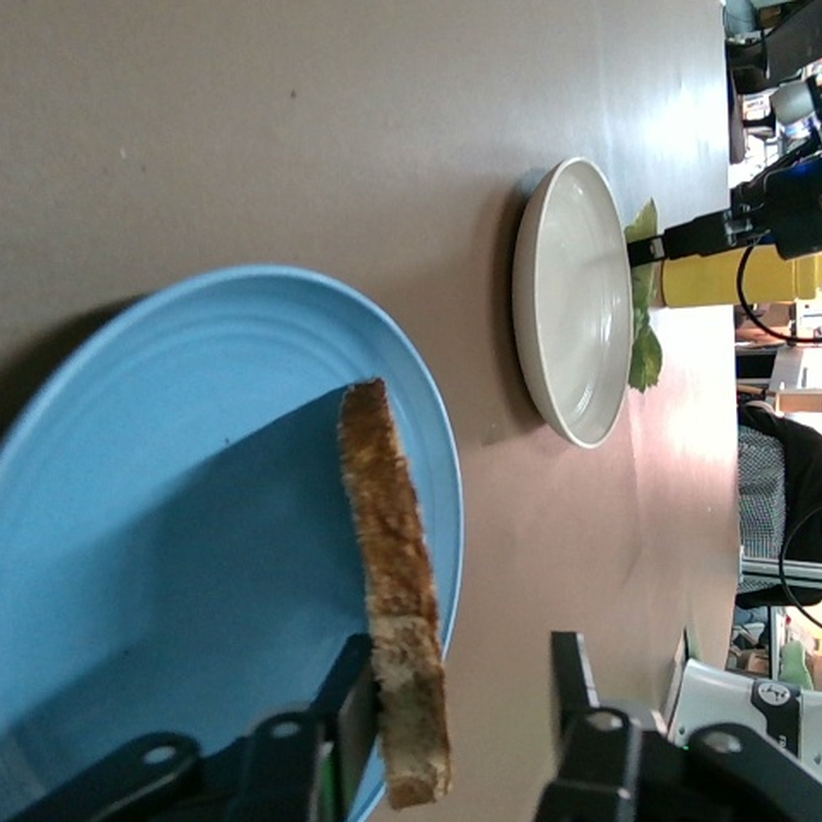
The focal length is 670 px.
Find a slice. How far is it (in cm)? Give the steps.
Position in the image: (393, 598)
Endpoints: (365, 597), (435, 587)
Apparent span = √((435 − 365)² + (597 − 587)²) = 71 px
Physical span ≈ 1.7 cm
Depth = focal length × physical span / apparent span = 670 × 1.7 / 71 = 16.0 cm
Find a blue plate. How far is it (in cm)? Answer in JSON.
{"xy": [161, 514], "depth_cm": 19.4}
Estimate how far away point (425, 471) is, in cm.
30.4
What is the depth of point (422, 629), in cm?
15.5
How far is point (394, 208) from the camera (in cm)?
30.7
